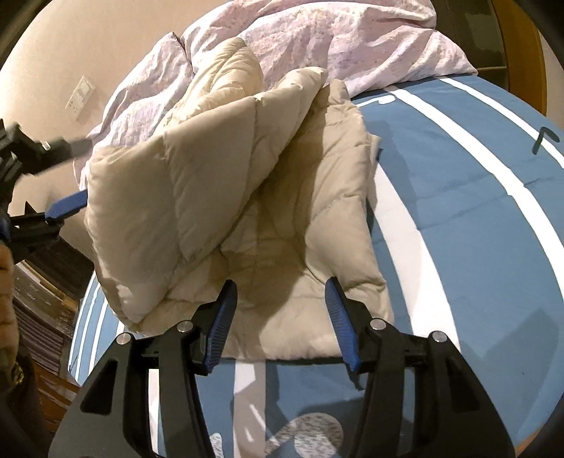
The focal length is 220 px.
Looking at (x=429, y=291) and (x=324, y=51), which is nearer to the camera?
(x=429, y=291)

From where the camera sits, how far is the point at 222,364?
0.149 meters

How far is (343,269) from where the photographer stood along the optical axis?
120 mm

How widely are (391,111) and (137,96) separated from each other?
552 mm

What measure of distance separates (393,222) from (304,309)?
9.8 centimetres

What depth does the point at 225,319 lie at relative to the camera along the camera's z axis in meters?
0.091

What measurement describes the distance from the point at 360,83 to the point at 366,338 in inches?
15.32

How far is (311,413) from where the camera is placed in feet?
0.326

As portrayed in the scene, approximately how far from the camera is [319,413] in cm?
9.7

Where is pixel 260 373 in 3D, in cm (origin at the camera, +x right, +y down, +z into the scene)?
(-1.5, 10.5, 13.2)

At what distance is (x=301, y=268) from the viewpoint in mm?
152

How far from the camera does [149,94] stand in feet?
1.247

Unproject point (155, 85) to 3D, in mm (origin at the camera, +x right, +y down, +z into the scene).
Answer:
(-300, -340, 366)

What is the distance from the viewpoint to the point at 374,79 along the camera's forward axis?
287 millimetres

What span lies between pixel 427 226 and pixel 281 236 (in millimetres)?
116

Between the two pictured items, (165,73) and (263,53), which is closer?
(263,53)

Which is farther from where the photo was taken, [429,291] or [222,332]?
[429,291]

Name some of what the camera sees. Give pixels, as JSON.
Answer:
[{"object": "jacket", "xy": [247, 197]}, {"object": "wall switch", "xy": [80, 97]}]
